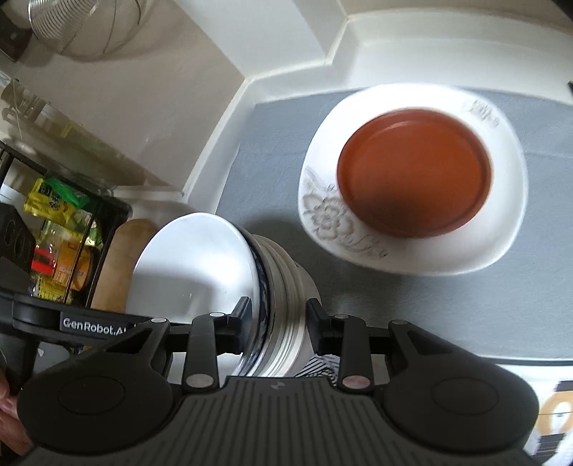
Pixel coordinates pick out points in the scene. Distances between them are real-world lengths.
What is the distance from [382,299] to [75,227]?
0.566m

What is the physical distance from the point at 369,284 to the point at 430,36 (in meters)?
0.399

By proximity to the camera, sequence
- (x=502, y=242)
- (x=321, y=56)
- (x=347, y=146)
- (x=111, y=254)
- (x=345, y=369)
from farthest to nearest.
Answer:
(x=111, y=254) → (x=321, y=56) → (x=347, y=146) → (x=502, y=242) → (x=345, y=369)

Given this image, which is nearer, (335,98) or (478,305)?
(478,305)

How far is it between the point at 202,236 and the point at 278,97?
30.0 centimetres

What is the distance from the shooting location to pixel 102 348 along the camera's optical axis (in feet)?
0.204

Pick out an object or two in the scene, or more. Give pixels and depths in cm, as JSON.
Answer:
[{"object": "white plate", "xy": [501, 229], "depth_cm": 15.4}, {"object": "orange dish", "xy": [414, 172], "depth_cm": 22.4}, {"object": "counter", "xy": [448, 315], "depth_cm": 17.6}]

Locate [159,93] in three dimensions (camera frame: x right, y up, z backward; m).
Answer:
(-0.148, 0.180, -0.266)

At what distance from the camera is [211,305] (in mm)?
185

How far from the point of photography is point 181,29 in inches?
10.03

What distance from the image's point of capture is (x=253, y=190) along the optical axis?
13.15 inches

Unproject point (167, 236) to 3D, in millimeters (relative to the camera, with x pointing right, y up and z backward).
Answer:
(-78, 4, -174)

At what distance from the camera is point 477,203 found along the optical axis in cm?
17.1

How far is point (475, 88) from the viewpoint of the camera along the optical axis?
0.217 metres

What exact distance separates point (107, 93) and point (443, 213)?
0.355 m

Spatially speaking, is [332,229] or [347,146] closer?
[332,229]

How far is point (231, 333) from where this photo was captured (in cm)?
9.7

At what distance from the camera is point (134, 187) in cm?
40.5
